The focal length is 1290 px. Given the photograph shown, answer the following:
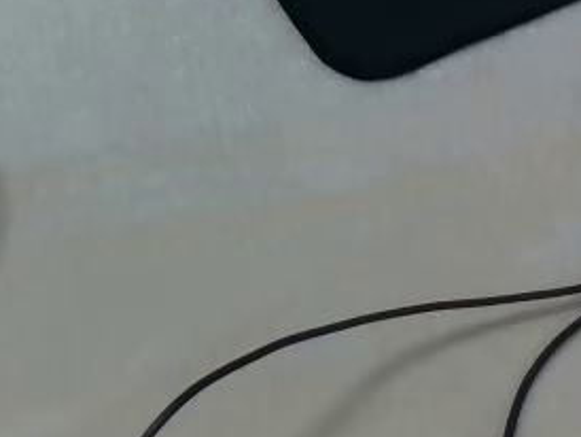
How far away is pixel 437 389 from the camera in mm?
369

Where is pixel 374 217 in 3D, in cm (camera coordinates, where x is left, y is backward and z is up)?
(-2.5, -39.6, 0.0)

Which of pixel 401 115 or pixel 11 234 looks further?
pixel 401 115

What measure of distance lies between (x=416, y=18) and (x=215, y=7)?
6.7 centimetres

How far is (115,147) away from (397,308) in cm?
10.0

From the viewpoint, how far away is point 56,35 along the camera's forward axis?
421mm

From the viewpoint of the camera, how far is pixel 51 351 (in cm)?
36.3

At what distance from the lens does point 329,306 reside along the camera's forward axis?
37.9cm

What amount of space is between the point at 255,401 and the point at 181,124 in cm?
9.7

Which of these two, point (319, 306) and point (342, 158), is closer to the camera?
point (319, 306)

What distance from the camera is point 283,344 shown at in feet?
1.217

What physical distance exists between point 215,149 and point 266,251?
1.55 inches

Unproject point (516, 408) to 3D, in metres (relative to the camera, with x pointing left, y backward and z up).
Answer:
(-0.062, -0.368, -0.053)

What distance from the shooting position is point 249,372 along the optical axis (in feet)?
1.199

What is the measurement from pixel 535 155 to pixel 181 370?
133mm

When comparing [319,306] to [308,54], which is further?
[308,54]

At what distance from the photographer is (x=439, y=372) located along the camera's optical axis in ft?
1.219

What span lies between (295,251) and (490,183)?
6.6 cm

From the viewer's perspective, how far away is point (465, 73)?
0.428m

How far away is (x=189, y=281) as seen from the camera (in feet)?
1.242

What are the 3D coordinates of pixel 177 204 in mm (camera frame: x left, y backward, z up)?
(34, -392, 4)
